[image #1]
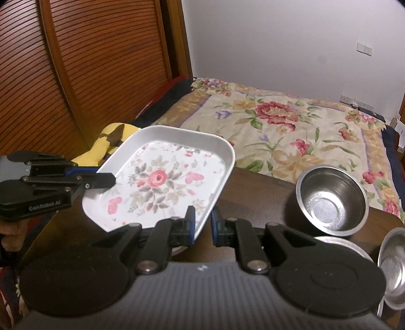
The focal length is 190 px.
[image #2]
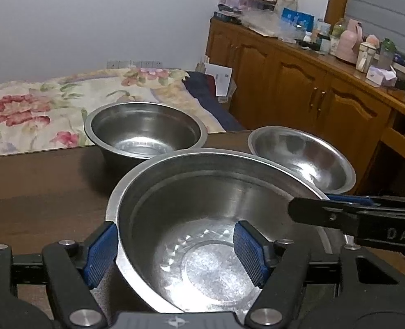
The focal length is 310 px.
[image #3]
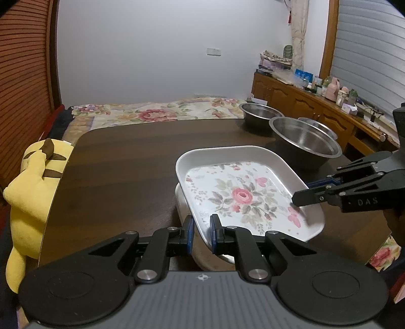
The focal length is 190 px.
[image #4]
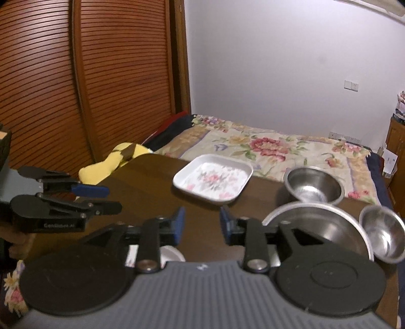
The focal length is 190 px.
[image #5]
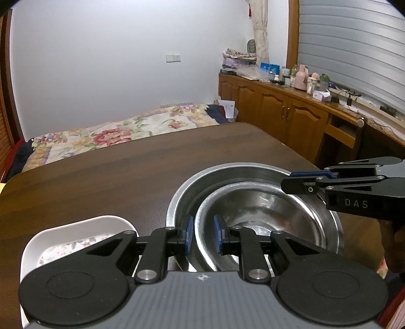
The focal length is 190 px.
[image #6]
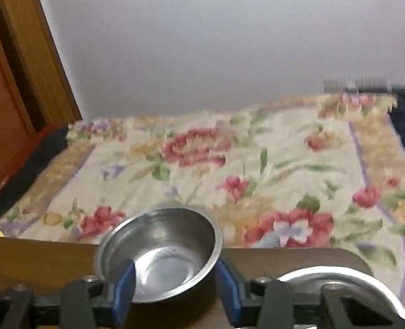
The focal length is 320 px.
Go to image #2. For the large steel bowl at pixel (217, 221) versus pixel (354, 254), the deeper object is the large steel bowl at pixel (217, 221).
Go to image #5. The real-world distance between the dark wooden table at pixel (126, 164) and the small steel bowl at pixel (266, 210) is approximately 0.252m.
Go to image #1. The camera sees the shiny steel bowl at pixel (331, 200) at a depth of 0.258m.
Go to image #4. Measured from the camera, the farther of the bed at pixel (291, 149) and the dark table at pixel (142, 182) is the bed.
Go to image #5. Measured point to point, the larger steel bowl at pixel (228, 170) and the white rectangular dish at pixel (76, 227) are 0.185m apart.
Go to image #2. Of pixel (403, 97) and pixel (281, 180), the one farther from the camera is pixel (403, 97).
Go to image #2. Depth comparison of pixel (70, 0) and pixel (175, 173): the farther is pixel (70, 0).
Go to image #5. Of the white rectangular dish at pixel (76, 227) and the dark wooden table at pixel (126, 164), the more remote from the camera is the dark wooden table.
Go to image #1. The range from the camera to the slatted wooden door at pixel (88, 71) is 0.669m.
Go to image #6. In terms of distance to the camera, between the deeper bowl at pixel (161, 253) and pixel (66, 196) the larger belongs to pixel (66, 196).
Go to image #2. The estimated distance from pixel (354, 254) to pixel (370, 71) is 1.415m.
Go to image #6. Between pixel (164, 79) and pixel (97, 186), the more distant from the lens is pixel (164, 79).
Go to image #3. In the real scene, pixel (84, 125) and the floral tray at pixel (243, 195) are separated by 1.108m, point to point.
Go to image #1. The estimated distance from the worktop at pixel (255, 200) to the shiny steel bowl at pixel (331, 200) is 0.135m.
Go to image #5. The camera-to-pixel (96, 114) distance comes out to 1.795m.
